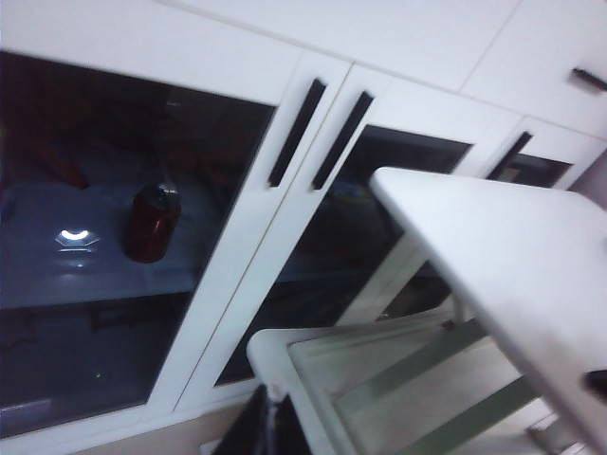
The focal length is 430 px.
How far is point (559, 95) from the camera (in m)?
0.738
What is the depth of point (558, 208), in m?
0.807
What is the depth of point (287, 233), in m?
0.658
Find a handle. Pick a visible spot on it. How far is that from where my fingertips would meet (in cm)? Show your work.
Where the fingertips would meet: pixel (269, 401), depth ≈ 9.5 cm
Handle: pixel (317, 89), depth ≈ 47.6 cm
Ahead = object depth − fingertip depth = 47.6 − 9.5 = 38.1 cm
Right of the fingertips ≈ 1.6 cm
Down from the fingertips ≈ -19.2 cm
Total distance = √(ahead² + right² + down²) = √(38.1² + 1.6² + (-19.2)²) = 42.7 cm
